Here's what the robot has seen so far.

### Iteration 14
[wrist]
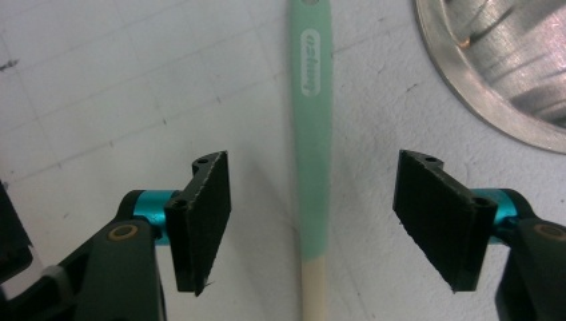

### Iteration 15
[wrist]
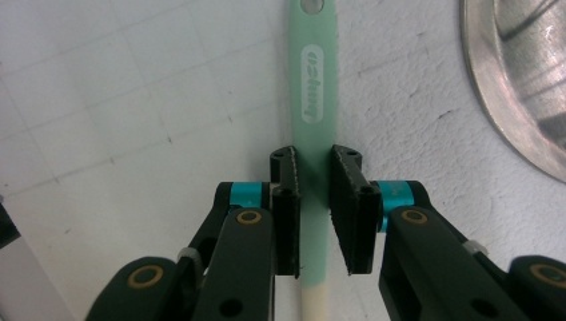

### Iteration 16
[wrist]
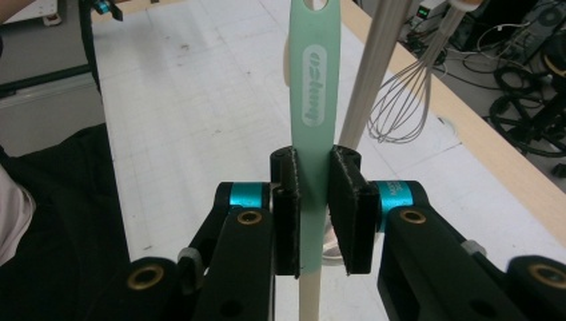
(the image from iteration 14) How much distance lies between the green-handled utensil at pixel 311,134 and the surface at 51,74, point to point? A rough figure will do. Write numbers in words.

Four inches.

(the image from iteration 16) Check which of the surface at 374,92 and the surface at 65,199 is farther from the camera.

The surface at 65,199.

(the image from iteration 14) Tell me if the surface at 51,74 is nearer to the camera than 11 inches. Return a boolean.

True

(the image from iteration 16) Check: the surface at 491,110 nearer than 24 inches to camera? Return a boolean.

False

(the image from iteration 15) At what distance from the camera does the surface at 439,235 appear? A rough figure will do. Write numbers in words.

Two inches.

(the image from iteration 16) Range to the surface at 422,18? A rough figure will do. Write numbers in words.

Sixty-two inches.

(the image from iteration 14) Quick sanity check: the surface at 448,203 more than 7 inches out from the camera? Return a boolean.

False

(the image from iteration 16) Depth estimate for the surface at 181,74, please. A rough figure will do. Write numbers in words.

Twenty-one inches.

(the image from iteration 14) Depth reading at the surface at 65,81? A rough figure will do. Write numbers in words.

Five inches.

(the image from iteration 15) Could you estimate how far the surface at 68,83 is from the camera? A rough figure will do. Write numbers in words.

Four inches.

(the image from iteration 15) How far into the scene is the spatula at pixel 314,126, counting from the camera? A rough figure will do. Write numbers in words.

Four inches.

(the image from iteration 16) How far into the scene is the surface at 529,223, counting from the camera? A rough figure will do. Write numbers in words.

Fifteen inches.

